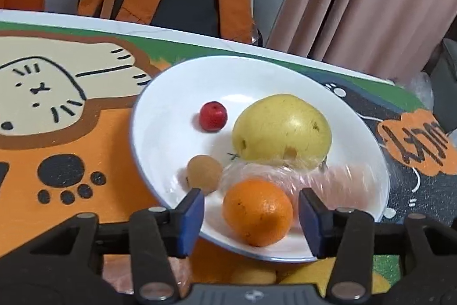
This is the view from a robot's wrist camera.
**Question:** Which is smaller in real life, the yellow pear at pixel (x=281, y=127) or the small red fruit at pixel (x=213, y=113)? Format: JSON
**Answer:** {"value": "small red fruit"}

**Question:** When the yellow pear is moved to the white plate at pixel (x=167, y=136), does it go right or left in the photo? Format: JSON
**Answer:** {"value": "left"}

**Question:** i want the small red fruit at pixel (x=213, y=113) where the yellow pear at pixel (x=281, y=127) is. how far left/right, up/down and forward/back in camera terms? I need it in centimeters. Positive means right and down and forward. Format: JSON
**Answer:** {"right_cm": 5.2, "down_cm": 1.0, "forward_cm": -4.4}

